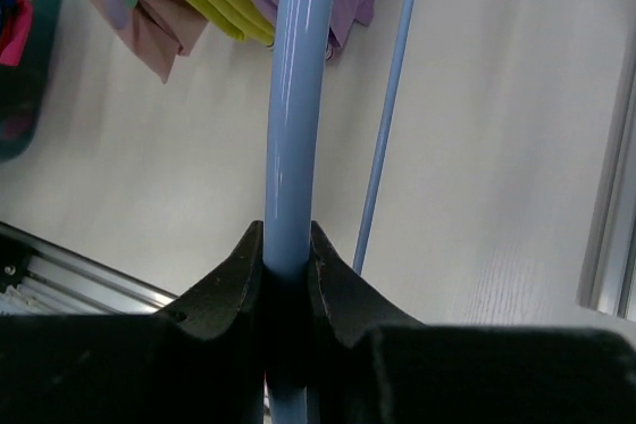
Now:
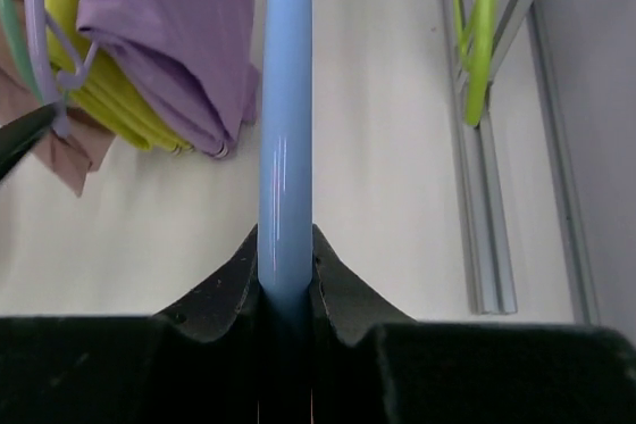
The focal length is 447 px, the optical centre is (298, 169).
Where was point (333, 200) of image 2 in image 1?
[442, 134]
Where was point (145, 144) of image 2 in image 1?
[240, 35]
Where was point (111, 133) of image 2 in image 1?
[203, 17]
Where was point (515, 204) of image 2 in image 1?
out of view
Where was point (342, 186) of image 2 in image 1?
[457, 120]
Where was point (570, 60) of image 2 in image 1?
out of view
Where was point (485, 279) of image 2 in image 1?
[613, 272]
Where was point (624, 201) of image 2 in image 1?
out of view
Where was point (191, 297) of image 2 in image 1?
on the gripper
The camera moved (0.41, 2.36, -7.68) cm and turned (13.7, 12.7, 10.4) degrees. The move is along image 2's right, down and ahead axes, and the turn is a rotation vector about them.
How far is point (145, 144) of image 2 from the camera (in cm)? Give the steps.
In image 1: (240, 35)
Lens distortion: small
Corrected for the turn = (240, 35) rotated by (-13.7, -12.7, -10.4) degrees = (125, 163)
Shift in x = 125 − 145 = -20 px
Pixels from centre = 125 − 298 = -173 px
Depth = (focal length × move right − pixels from centre × move ahead) / shift = (447 × 0.41 − (-173) × (-7.68)) / (-20) = (183.27 − 1328.64) / (-20) = -1145.37 / (-20) = 57.3 cm
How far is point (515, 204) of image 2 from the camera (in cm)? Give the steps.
In image 1: out of view, so can't triangulate
Depth by eye ≈ 57.6 cm
